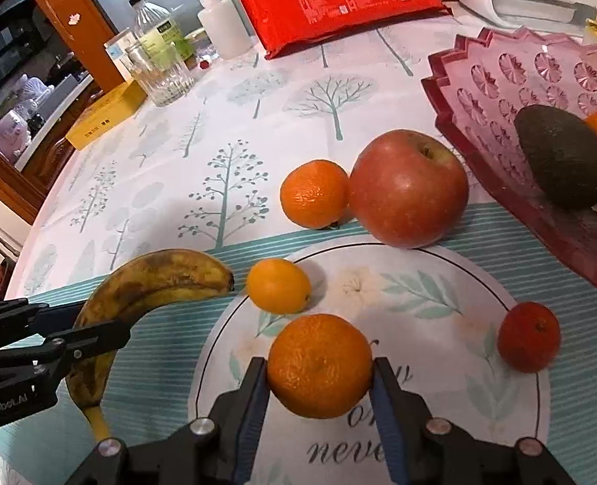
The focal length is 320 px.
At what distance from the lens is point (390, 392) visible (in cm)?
8.8

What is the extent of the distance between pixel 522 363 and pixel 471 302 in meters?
0.047

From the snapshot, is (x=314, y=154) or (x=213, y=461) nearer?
(x=213, y=461)

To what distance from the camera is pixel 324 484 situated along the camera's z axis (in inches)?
4.87

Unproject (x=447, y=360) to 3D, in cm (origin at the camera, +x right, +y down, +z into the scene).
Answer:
(7.5, 5.8, 14.0)

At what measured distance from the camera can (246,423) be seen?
3.11 inches

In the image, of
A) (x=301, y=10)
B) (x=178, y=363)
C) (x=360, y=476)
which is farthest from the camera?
(x=301, y=10)

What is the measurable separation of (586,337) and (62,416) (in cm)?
40.1

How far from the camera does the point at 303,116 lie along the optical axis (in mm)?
292

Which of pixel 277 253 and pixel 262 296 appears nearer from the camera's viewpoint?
pixel 262 296

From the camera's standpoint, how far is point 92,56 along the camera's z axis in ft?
1.763

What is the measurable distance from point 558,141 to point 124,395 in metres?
0.331

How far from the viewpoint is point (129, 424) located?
174 millimetres

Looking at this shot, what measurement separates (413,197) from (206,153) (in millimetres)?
236

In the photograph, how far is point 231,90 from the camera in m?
0.387

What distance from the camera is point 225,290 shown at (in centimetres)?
17.6

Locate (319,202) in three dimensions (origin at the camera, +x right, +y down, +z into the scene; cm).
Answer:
(1.2, -2.3, 18.5)

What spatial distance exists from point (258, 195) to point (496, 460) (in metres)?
0.229

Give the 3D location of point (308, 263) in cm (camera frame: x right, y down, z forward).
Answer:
(0.6, 1.3, 19.8)

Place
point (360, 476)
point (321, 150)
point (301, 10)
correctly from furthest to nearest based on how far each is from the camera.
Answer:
point (301, 10) → point (321, 150) → point (360, 476)

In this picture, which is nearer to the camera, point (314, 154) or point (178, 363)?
point (178, 363)

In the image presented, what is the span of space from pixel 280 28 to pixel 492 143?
0.337 metres

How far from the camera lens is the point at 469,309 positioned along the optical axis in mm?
150
